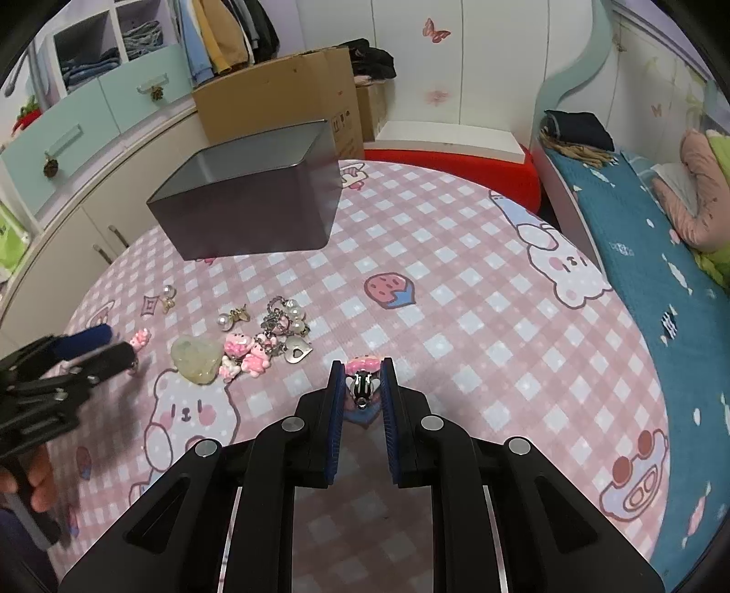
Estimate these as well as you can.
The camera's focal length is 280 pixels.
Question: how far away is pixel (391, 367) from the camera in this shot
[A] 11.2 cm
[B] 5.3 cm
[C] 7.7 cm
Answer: A

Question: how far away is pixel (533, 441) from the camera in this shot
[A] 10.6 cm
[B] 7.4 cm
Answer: A

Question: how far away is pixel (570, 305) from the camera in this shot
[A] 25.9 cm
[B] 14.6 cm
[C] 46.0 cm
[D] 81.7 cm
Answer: B

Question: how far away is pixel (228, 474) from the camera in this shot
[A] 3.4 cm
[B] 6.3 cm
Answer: B

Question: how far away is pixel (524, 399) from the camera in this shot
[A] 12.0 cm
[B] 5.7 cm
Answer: A

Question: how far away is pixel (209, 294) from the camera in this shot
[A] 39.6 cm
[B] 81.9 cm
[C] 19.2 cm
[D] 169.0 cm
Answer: C

